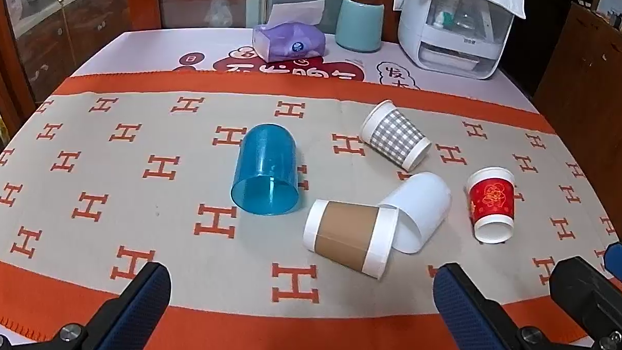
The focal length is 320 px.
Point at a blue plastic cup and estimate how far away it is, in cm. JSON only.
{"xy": [266, 169], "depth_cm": 32.9}
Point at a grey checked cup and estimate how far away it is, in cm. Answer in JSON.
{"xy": [395, 135], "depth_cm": 40.6}
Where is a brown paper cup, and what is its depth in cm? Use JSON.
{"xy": [350, 238], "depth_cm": 28.7}
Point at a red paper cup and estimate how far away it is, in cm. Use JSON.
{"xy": [492, 203], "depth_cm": 33.2}
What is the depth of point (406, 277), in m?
0.32
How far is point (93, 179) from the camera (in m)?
0.37
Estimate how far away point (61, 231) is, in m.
0.31
